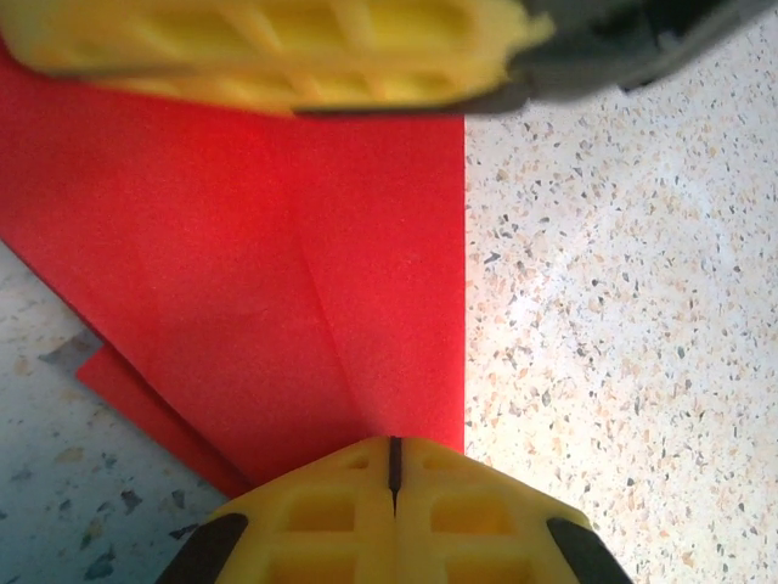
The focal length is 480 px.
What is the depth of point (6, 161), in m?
0.069
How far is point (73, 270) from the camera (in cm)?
7.4
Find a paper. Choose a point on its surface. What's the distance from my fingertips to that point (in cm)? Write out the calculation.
Where the fingertips would meet: pixel (395, 465), depth ~ 9.3 cm
Paper: pixel (304, 268), depth ~ 9.3 cm
Forward = object depth - fingertip depth = 9.3 - 9.3 = 0.0 cm
Right of the fingertips ~ -1.8 cm
Down from the fingertips ~ -3.9 cm
Straight-line distance = sqrt(forward**2 + right**2 + down**2) = sqrt(0.0**2 + (-1.8)**2 + (-3.9)**2) = 4.3 cm
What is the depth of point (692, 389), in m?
0.152
